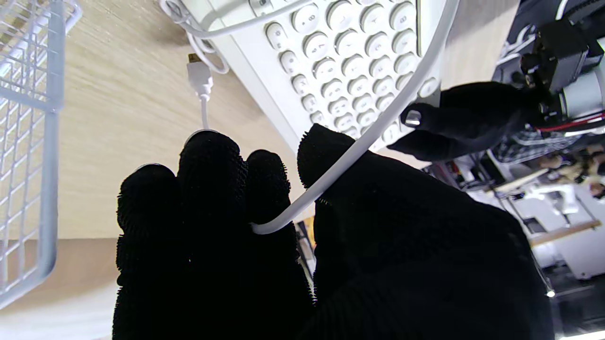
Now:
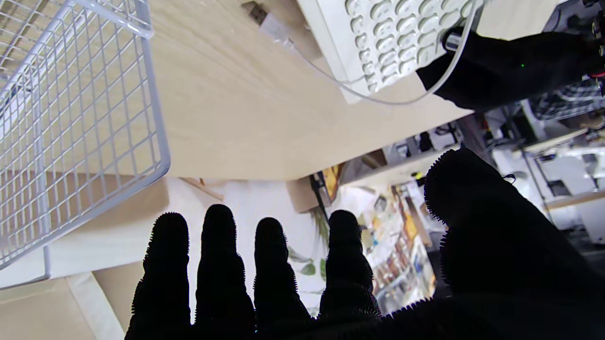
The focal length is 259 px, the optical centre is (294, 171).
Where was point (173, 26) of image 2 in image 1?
[125, 90]
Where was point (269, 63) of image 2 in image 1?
[231, 122]
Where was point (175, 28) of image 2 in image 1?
[127, 92]
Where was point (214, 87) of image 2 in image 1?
[175, 146]
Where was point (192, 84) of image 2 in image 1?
[150, 144]
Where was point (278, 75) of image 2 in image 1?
[242, 133]
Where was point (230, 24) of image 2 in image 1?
[186, 87]
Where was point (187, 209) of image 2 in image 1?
hidden
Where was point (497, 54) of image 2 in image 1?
[449, 111]
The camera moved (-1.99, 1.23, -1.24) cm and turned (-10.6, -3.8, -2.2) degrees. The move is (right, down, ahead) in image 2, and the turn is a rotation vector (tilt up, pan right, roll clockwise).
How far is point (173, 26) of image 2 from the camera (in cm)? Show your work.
In image 1: (125, 90)
Lens distortion: small
With the camera's turn undone = (125, 90) rotated by (10.6, 3.8, 2.2) degrees = (140, 32)
Disparity in x = 140 - 173 = -33 px
Pixels from centre = 140 - 294 = -154 px
Depth = (focal length × move right - pixels from centre × move ahead) / disparity = (259 × (-1.99) - (-154) × (-1.24)) / (-33) = (-515.41 - 190.96) / (-33) = -706.37 / (-33) = 21.4 cm
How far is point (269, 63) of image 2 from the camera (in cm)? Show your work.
In image 1: (231, 122)
Lens distortion: small
With the camera's turn undone = (231, 122) rotated by (10.6, 3.8, 2.2) degrees = (249, 69)
Disparity in x = 249 - 269 = -20 px
Pixels from centre = 249 - 294 = -45 px
Depth = (focal length × move right - pixels from centre × move ahead) / disparity = (259 × (-1.99) - (-45) × (-1.24)) / (-20) = (-515.41 - 55.8) / (-20) = -571.21 / (-20) = 28.6 cm
